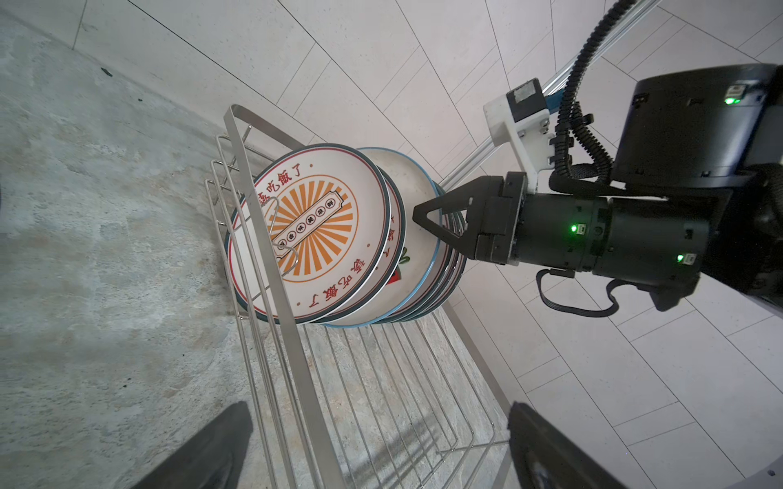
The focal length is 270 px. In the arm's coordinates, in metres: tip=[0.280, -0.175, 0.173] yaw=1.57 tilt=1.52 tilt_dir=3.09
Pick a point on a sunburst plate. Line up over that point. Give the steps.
Sunburst plate: at (313, 236)
Spot straight below the gripper: below the picture
Offset right in the picture ≈ -0.025 m
Offset up in the picture ≈ 0.194 m
Picture right, in the arm's axes = (cos(yaw), sin(yaw)) = (cos(1.57), sin(1.57)) = (0.001, 1.000)
Picture up, in the arm's axes = (-sin(yaw), cos(yaw)) = (-1.000, 0.001)
Move = offset right × picture right + offset up × picture up = -0.025 × (0.001, 1.000) + 0.194 × (-1.000, 0.001) = (-0.194, -0.025) m
New position = tip + move = (0.280, -0.175) + (-0.194, -0.025) = (0.086, -0.200) m
Length of the move = √((-0.194)² + (-0.025)²) = 0.196 m
Lined up before the move (within 0.02 m)? 0.196 ≥ 0.02, so no
